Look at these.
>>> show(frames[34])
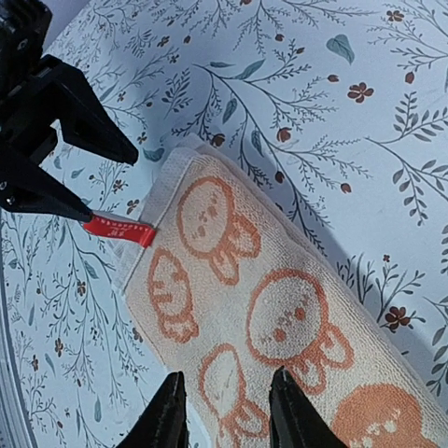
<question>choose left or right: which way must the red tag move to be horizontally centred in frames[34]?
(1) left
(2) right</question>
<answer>2</answer>
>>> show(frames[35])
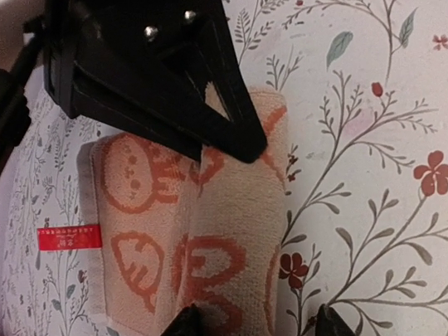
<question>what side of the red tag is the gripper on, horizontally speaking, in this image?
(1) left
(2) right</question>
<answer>2</answer>
